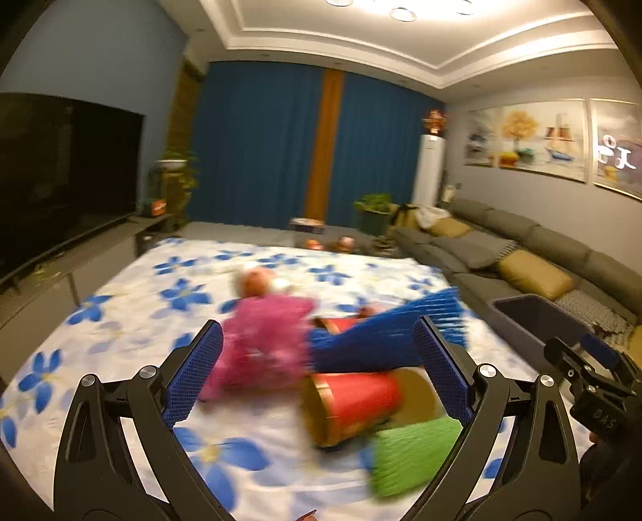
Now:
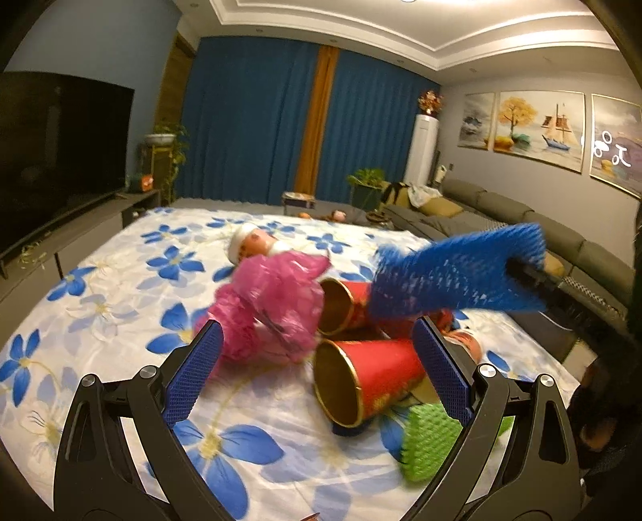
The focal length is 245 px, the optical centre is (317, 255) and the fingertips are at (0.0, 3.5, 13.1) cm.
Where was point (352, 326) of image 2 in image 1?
[339, 358]
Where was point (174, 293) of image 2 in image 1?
[183, 324]
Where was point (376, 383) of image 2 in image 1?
[351, 412]
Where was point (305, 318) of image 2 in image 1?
[295, 350]
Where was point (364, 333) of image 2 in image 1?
[352, 364]
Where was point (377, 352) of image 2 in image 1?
[356, 384]
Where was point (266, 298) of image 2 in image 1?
[260, 334]
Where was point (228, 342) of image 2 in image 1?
[227, 371]
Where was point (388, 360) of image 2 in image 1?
[365, 392]
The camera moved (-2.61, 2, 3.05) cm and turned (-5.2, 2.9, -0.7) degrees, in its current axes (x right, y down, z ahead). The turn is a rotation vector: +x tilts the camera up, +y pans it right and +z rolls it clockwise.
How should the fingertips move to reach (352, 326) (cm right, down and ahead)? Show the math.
Same point in image 1: (339, 358)
Lens distortion: small
With the camera's turn undone = (339, 358) rotated by (5.2, -2.9, 0.7) degrees = (325, 333)
Parallax in x = 325 - 352 = -27 px
Pixels from centre = 325 - 317 = 8 px
Depth = (focal length × move right - pixels from centre × move ahead) / parallax = (245 × (-2.61) - 8 × 3.05) / (-27) = (-639.45 - 24.4) / (-27) = -663.85 / (-27) = 24.6 cm
Right of the camera ≈ 3.6 cm
Down from the camera ≈ 7.4 cm
From the fingertips = (right, down, depth) - fingertips = (3.6, 7.4, 24.6) - (0.0, 3.5, 13.1) = (3.6, 3.9, 11.5) cm
Between the fingers? no
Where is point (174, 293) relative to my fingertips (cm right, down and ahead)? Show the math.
Same point in image 1: (183, 324)
Lens distortion: too large to triangulate
Estimated depth ≈ 27.3 cm
Right of the camera ≈ -18.4 cm
Down from the camera ≈ 4.9 cm
From the fingertips = (right, down, depth) - fingertips = (-18.4, 4.9, 27.3) - (0.0, 3.5, 13.1) = (-18.4, 1.4, 14.2) cm
Between the fingers? no
